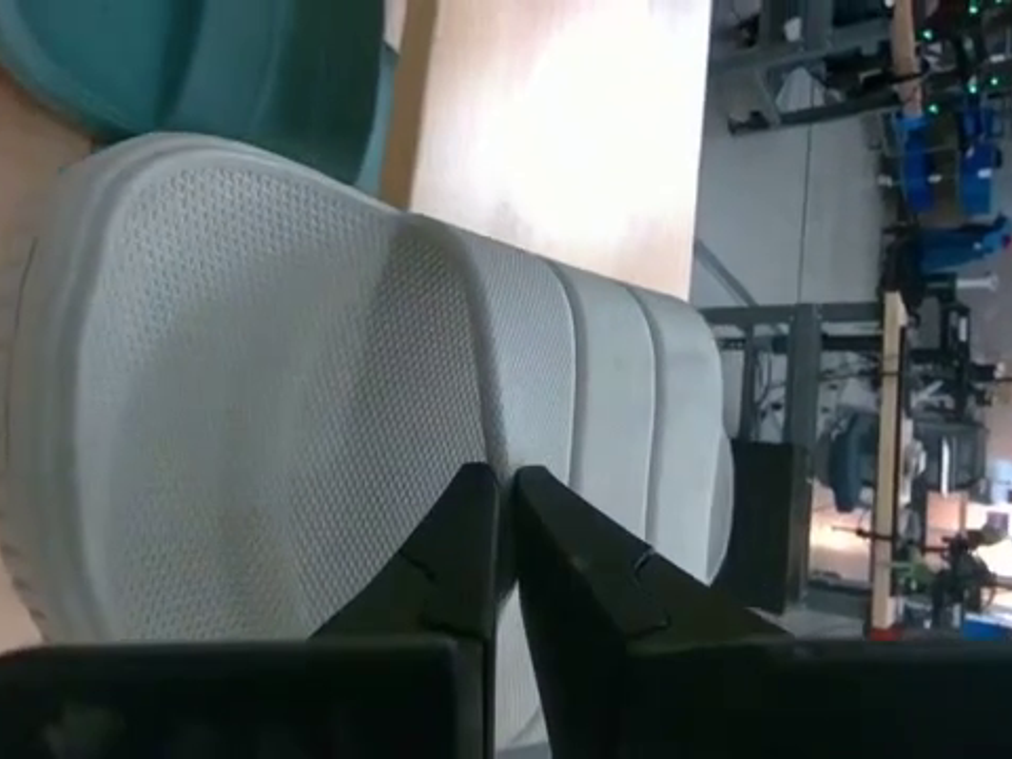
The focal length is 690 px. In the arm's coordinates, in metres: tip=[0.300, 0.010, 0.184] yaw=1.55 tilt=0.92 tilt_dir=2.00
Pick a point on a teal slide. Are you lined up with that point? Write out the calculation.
Teal slide: pixel (262, 72)
Where the gripper would land, going straight down: (45, 423)
Gap right in the picture ≈ 0.053 m
Gap up in the picture ≈ 0.126 m
Picture right, in the arm's axes = (cos(yaw), sin(yaw)) = (cos(1.55), sin(1.55)) = (0.021, 1.000)
Picture up, in the arm's axes = (-sin(yaw), cos(yaw)) = (-1.000, 0.021)
Move = gap right × picture right + gap up × picture up = 0.053 × (0.021, 1.000) + 0.126 × (-1.000, 0.021) = (-0.125, 0.056) m
New position = tip + move = (0.300, 0.010) + (-0.125, 0.056) = (0.175, 0.066) m
Length of the move = √((-0.125)² + 0.056²) = 0.137 m
Lined up (within 0.02 m)? 0.137 ≥ 0.02, so no
